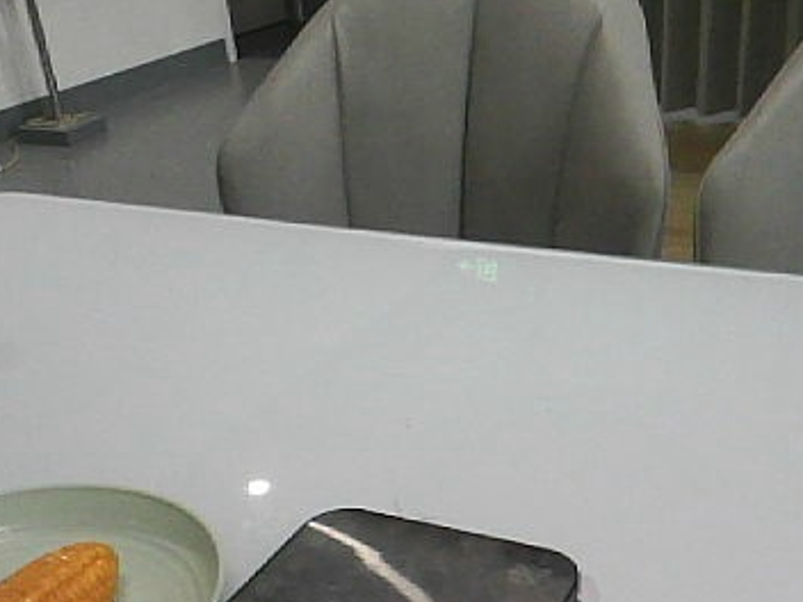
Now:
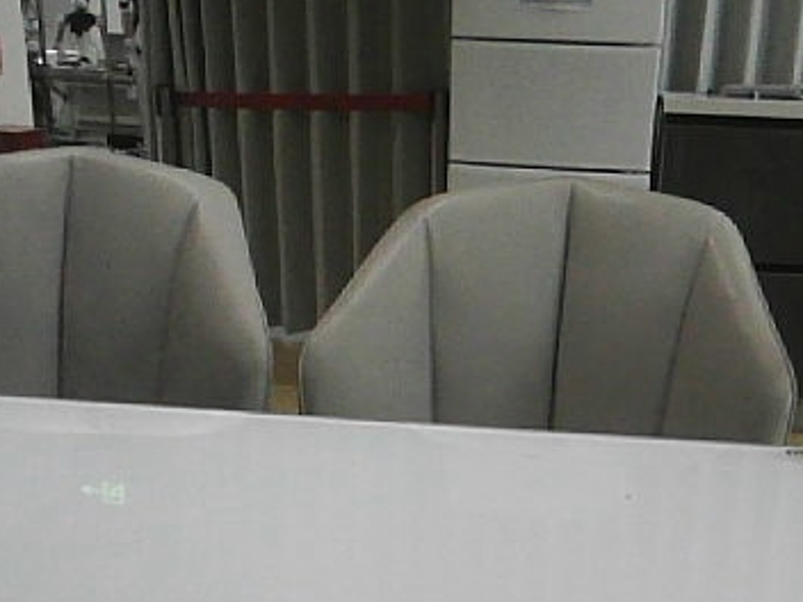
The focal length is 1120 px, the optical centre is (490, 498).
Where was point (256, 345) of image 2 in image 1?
[655, 175]
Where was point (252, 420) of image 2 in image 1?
[648, 269]
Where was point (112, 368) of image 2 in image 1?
[510, 192]
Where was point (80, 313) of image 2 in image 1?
[483, 135]
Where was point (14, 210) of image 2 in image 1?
[426, 30]
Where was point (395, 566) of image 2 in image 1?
[801, 458]
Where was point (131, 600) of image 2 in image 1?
[544, 478]
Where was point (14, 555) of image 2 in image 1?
[440, 418]
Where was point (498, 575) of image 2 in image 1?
out of view
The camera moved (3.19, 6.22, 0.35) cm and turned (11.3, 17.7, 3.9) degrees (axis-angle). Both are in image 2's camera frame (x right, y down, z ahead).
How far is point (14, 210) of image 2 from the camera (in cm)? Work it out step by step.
In image 1: (426, 30)
Lens distortion: small
Without the rotation = (426, 30) rotated by (-11.3, -17.7, -3.9) degrees = (50, 268)
Shift in y = 268 - 210 = 58 px
Pixels from centre = 268 - 498 = -230 px
Depth = (focal length × move down - pixels from centre × move ahead) / shift = (1120 × 6.22 - (-230) × 0.35) / 58 = (6966.4 - (-80.5)) / 58 = 7046.9 / 58 = 121.5 cm
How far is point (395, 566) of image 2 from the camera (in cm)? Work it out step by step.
In image 1: (801, 458)
Lens distortion: small
Without the rotation = (801, 458) rotated by (-11.3, -17.7, -3.9) degrees = (452, 671)
Shift in y = 671 - 566 = 105 px
Pixels from centre = 671 - 498 = 173 px
Depth = (focal length × move down - pixels from centre × move ahead) / shift = (1120 × 6.22 - 173 × 0.35) / 105 = (6966.4 - 60.55) / 105 = 6905.85 / 105 = 65.8 cm
